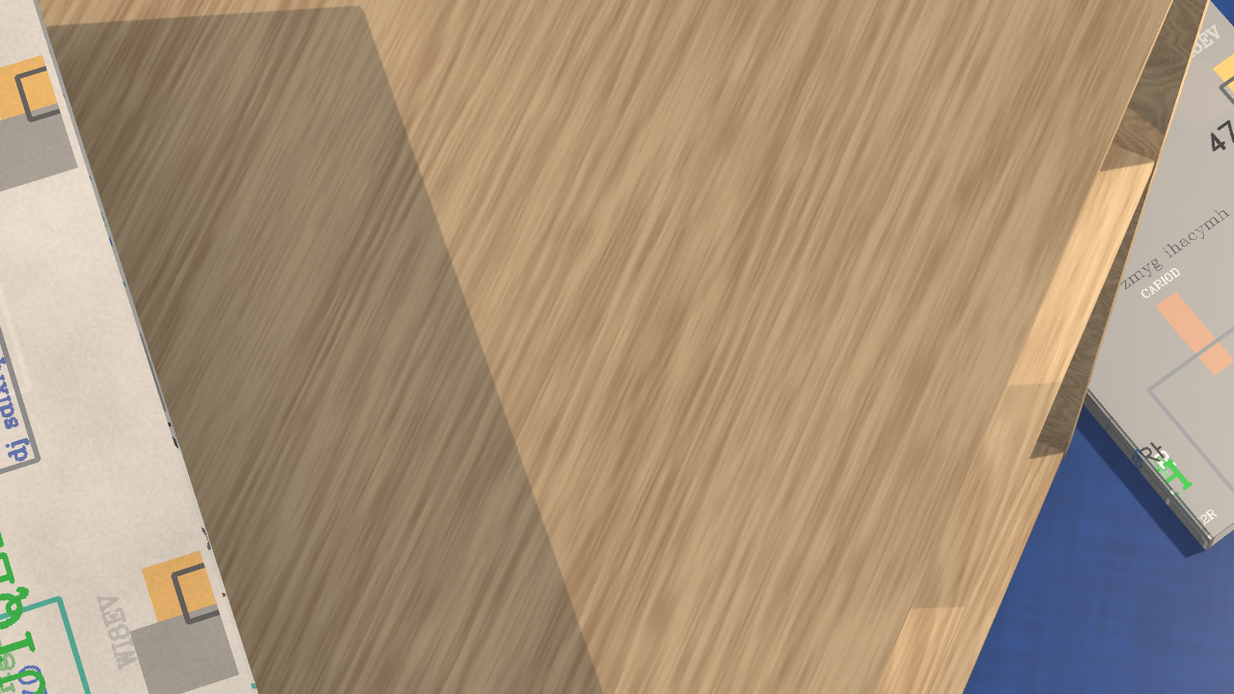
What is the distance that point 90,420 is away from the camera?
0.77 metres

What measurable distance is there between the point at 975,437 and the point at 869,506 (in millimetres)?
27

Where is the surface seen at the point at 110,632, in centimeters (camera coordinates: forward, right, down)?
(75.0, -9.6, 5.4)

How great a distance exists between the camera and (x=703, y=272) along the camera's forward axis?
820 millimetres

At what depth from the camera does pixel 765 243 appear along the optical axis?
0.82 metres

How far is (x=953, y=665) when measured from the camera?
129.6 centimetres

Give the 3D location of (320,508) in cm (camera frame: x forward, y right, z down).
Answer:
(80.2, -6.0, 3.3)

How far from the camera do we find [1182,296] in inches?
52.62

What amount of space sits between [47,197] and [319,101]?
0.07 meters

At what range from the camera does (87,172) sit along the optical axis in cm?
78.4

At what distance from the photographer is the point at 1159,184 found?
135.1 cm

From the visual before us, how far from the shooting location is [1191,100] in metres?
1.36

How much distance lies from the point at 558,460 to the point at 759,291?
55mm

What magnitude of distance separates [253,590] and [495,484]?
53 millimetres

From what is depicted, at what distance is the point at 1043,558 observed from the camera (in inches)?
51.84

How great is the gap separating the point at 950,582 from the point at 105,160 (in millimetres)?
313

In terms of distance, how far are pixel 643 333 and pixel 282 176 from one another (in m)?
0.08

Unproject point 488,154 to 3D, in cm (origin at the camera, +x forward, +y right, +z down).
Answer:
(83.0, -2.7, -4.0)
